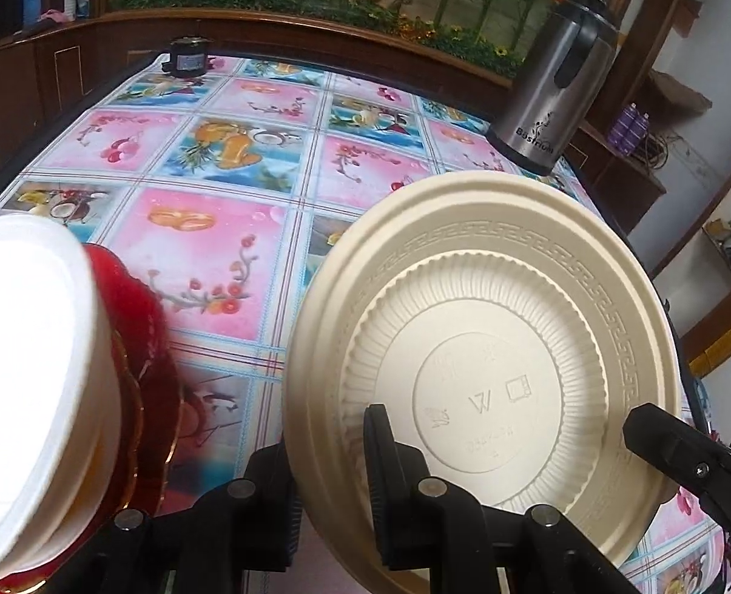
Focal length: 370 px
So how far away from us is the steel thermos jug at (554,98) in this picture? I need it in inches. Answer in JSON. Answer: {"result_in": 17.4}
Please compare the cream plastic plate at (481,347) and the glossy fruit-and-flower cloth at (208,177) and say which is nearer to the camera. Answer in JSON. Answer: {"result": "cream plastic plate"}
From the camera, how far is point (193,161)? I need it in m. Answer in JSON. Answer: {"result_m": 0.305}
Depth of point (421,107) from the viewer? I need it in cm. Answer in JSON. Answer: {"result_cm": 55.2}
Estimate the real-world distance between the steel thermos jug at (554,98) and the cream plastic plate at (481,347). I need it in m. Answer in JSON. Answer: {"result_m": 0.488}
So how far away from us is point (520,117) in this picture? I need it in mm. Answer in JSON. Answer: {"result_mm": 487}
